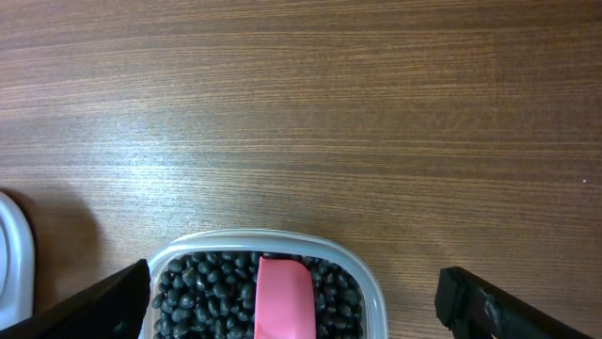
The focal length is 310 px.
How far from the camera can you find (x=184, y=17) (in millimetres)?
299

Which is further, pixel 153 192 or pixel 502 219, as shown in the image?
pixel 153 192

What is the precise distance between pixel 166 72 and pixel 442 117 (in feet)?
0.837

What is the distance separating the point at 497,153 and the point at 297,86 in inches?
6.58

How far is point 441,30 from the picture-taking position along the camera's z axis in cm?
24.6

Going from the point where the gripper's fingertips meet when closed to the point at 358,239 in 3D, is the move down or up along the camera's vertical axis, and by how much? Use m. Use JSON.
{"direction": "down", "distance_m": 0.022}

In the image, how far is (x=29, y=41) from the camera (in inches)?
13.42

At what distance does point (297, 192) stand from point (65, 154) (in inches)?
9.91

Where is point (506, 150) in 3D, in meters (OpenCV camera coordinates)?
(0.157, -0.014, 0.228)

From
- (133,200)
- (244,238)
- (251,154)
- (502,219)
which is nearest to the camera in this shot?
(244,238)

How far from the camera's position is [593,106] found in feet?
0.717

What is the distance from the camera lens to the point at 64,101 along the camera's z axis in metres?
0.322

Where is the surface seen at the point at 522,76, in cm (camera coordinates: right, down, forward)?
(17.1, -7.0, 23.0)

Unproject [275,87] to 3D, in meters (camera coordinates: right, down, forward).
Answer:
(-0.020, -0.073, 0.272)

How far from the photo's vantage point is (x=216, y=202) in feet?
0.899

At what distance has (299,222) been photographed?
25.6cm

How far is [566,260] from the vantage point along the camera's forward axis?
0.213 metres

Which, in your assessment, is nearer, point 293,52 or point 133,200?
point 293,52

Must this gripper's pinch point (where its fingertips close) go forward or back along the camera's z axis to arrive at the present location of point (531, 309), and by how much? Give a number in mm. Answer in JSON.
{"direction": "back", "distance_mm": 28}

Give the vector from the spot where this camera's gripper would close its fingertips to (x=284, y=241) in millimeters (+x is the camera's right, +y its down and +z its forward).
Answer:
(-8, 9, 89)

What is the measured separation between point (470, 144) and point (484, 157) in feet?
0.046

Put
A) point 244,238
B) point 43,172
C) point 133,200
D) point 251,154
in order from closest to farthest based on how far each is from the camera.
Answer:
point 244,238, point 251,154, point 133,200, point 43,172

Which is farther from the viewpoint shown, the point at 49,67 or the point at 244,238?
the point at 49,67

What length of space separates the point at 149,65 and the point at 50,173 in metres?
0.156

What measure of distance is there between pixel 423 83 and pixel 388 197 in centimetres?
9.6

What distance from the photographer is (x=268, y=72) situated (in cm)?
27.5

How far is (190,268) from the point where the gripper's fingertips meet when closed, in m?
0.130
